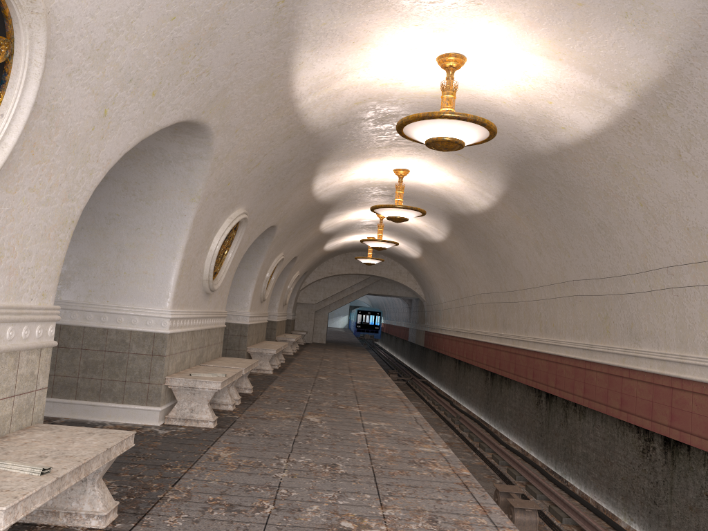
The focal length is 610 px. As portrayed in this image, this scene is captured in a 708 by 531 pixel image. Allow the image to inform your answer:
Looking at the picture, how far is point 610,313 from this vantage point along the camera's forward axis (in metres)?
8.42

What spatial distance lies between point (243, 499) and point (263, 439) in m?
2.02

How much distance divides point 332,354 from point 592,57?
16.0 metres

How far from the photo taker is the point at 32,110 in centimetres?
306

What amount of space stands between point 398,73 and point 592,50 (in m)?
2.02

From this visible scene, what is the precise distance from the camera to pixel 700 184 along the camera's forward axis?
5.73m

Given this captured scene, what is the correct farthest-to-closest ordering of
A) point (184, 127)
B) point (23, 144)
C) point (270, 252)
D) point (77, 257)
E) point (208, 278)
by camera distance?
point (270, 252) > point (208, 278) > point (77, 257) > point (184, 127) > point (23, 144)

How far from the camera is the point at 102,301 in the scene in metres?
6.59

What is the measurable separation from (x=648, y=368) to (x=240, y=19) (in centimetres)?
607

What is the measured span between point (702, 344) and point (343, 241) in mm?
15305

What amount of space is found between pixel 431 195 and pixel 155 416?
7.69 meters

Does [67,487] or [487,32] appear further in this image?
[487,32]

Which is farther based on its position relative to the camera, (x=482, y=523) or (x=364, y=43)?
(x=364, y=43)

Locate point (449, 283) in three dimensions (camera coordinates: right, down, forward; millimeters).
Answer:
(2984, 549, 19105)

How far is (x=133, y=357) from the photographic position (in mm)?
6541

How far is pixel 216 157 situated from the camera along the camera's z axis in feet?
19.8

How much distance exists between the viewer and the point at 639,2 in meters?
4.53

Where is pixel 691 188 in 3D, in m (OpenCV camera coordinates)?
(3.23, -0.74, 5.88)

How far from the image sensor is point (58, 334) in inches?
257

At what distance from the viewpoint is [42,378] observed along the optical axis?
150 inches

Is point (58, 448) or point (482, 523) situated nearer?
point (58, 448)

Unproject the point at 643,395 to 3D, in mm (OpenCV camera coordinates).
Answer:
(3520, 1577, 7460)

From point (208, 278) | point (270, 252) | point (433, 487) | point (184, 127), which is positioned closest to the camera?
point (433, 487)
